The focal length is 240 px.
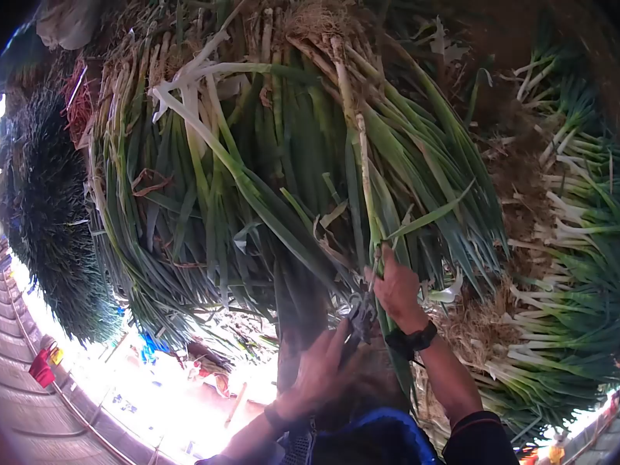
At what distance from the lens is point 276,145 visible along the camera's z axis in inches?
20.40

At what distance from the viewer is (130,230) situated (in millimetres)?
523

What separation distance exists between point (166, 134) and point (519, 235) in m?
1.210

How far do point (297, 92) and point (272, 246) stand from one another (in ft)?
1.297

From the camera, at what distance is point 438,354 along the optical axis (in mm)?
324

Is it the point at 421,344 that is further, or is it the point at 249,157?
the point at 249,157

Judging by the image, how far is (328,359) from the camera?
0.329 meters

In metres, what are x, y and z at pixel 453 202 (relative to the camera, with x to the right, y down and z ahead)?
(0.359, -0.076, 0.516)

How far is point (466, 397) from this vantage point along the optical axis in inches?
10.20

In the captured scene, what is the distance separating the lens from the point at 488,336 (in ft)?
2.221

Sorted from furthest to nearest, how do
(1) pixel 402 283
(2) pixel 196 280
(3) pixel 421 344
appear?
(2) pixel 196 280
(1) pixel 402 283
(3) pixel 421 344

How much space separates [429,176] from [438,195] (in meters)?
0.053

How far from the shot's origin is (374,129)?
0.495m

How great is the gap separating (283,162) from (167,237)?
37.6 centimetres

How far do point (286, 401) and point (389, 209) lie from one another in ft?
1.486

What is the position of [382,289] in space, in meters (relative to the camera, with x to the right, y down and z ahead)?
(0.131, 0.104, 0.412)

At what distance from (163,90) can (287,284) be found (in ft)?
2.012

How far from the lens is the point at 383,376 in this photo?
18.52 inches

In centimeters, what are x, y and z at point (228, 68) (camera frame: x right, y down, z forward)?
(-19.9, -39.5, 44.9)

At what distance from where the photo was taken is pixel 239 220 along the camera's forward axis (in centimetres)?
59.2

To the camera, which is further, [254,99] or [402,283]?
[254,99]

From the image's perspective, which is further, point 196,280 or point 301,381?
point 196,280

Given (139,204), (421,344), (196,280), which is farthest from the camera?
(196,280)
